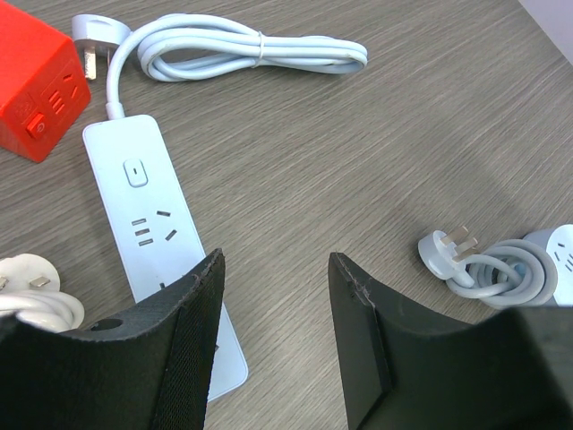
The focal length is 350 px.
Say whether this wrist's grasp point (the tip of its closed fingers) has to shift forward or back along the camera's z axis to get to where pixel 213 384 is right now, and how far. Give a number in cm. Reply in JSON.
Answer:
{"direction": "forward", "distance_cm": 3.9}

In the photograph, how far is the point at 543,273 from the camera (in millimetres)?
251

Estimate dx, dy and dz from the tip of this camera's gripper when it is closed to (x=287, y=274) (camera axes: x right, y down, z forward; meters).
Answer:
(0.004, 0.022, 0.098)

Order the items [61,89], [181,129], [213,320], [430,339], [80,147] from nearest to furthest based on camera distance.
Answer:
[430,339] < [213,320] < [61,89] < [80,147] < [181,129]

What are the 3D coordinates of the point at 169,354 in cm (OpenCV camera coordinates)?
(-2.4, 2.8, 7.2)

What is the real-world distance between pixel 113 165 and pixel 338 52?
7.13 inches

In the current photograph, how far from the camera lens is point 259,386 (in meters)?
0.220

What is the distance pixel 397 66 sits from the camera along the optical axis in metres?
0.344

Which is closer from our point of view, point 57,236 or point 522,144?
point 57,236

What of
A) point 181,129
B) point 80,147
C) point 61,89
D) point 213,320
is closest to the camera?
point 213,320

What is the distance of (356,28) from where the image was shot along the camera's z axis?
344mm

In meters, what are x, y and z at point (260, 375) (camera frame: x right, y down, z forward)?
(-0.017, 0.101, 0.222)

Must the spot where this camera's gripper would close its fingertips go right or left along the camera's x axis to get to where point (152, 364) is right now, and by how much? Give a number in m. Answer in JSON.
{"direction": "left", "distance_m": 0.021}

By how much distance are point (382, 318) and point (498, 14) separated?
502 millimetres

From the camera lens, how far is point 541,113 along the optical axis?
39.2cm

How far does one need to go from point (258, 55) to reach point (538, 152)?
31.3 cm

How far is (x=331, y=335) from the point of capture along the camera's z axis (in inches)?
9.58

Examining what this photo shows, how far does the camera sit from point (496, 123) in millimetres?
364

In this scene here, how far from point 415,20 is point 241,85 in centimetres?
22.6

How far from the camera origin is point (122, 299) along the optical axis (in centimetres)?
21.1

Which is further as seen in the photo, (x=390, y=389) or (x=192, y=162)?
(x=192, y=162)

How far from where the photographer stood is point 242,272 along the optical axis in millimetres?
238

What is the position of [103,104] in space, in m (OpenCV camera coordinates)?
(-0.129, -0.079, 0.244)

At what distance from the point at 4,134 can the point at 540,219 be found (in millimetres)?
432

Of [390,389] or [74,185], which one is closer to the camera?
[390,389]

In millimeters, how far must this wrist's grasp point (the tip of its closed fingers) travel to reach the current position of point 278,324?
101

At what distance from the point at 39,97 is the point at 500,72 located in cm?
43.8
